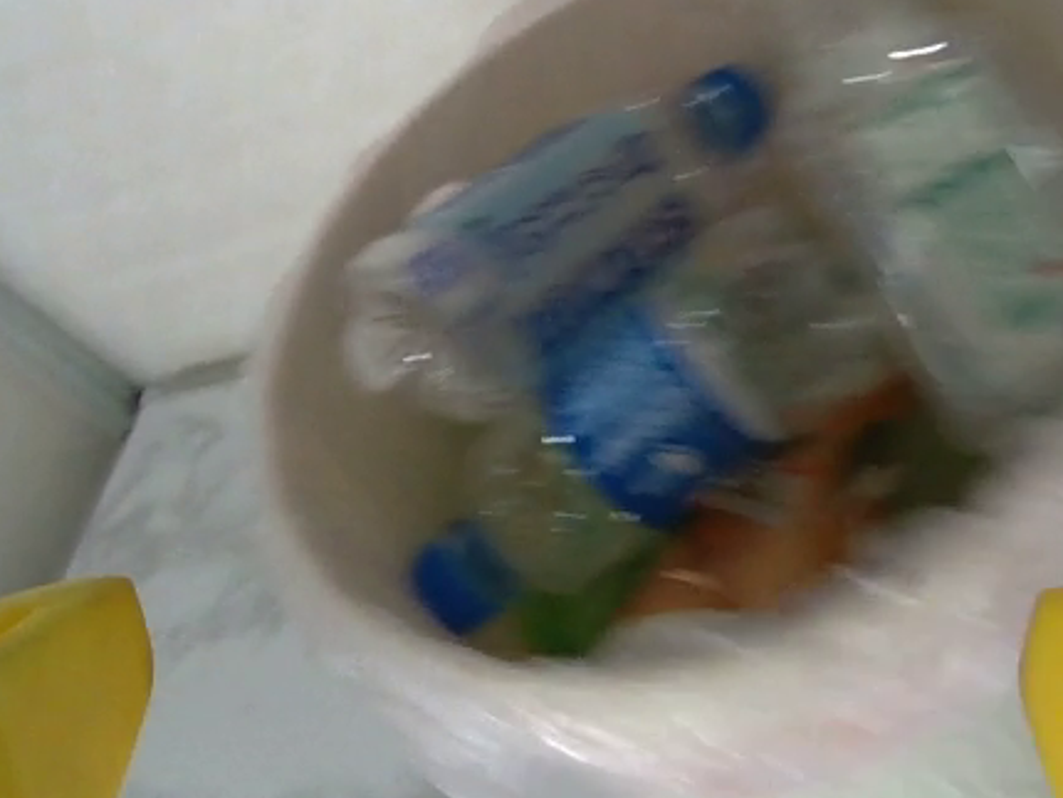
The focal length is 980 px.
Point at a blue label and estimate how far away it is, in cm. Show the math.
Location: (634, 413)
Endpoints: (575, 345), (699, 489)
Size in the image = √((699 − 575)² + (489 − 345)²) = 190 px
True size ≈ 5.3 cm
Depth = focal length × true size / size in the image = 980 × 5.3 / 190 = 27.3 cm
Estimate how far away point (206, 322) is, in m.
0.85
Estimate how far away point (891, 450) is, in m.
0.31
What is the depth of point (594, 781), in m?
0.19
